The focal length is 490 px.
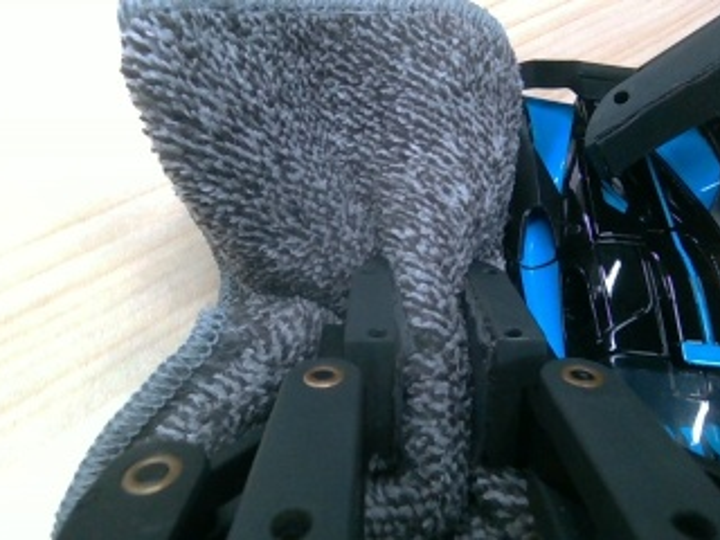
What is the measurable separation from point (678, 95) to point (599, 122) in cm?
1.6

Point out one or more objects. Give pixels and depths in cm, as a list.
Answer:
- car [664,293]: 10.3 cm
- grey cloth [329,169]: 8.6 cm

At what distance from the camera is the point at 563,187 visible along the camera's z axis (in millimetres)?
117

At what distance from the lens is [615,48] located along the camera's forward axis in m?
0.199

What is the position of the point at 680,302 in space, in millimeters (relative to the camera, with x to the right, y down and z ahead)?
(69, 7, 102)

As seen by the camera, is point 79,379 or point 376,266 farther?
point 79,379

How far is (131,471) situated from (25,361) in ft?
0.247

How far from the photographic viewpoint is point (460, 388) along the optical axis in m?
0.076

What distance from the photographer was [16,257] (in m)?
0.124

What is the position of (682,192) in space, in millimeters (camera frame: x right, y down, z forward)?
(82, -20, 120)

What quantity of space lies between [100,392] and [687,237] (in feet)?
0.457

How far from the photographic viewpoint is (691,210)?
0.118 metres

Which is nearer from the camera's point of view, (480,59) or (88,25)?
(480,59)

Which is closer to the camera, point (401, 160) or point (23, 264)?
point (401, 160)

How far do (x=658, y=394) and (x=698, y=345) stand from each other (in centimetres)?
1.9

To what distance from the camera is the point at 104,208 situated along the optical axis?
134 mm

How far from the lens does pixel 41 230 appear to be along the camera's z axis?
0.129 meters

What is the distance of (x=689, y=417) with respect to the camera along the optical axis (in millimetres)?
85
